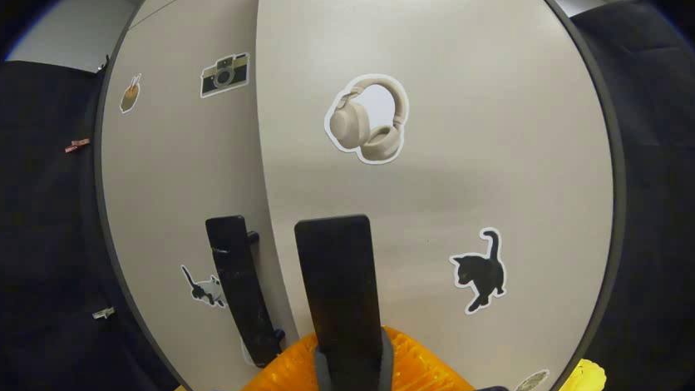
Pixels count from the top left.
Pixel x=250, y=104 sits 230 mm from the camera.
Along the camera's viewing axis, pixel x=335, y=89 is 132 mm out.
Of pixel x=478, y=157 and pixel x=336, y=334, the one farther from the camera is pixel x=478, y=157.
Comparing pixel x=420, y=49 and pixel x=387, y=365, the more distant object is pixel x=420, y=49.
The distance from the camera to pixel x=521, y=131 is 123 mm.
